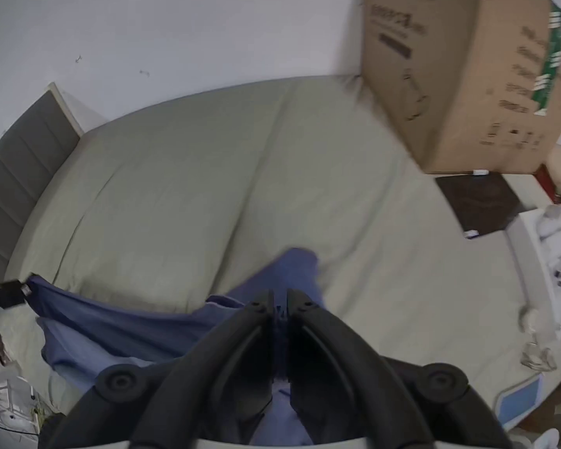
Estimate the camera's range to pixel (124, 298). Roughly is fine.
Roughly 35cm.
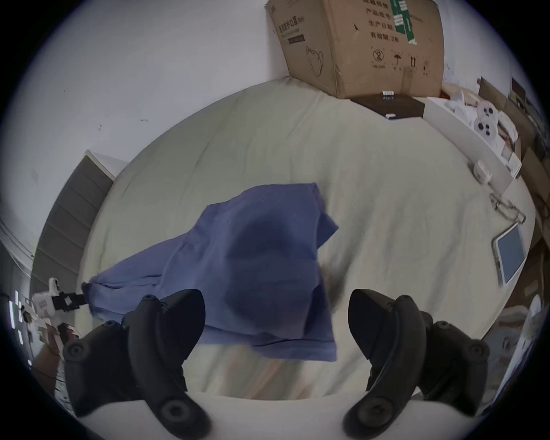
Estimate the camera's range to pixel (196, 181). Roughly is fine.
Roughly 31cm.
